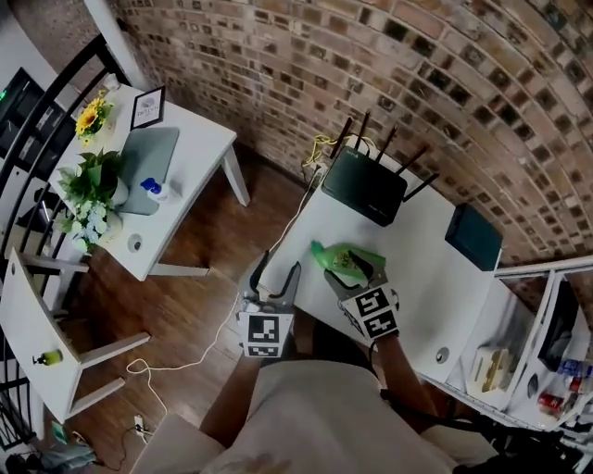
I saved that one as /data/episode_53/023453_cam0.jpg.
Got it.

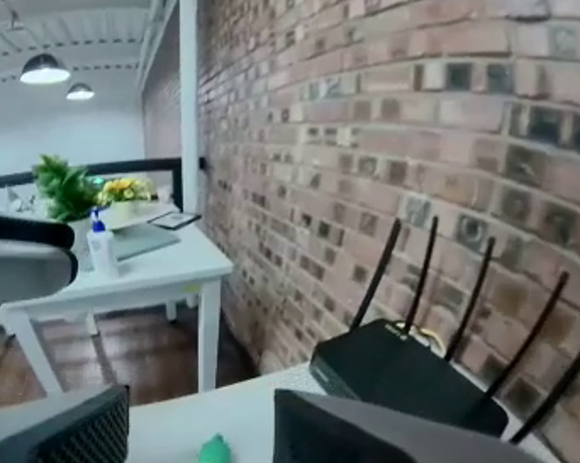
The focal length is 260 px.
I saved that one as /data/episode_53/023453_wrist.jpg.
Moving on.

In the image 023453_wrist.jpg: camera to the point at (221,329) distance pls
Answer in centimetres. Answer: around 140.0 centimeters
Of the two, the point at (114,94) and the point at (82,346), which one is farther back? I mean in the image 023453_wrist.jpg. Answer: the point at (114,94)
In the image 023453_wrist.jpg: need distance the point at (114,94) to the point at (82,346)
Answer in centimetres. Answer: around 500.3 centimeters
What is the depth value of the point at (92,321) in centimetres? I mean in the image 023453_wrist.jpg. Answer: around 113.5 centimeters
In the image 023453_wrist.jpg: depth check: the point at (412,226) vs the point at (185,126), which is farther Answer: the point at (185,126)
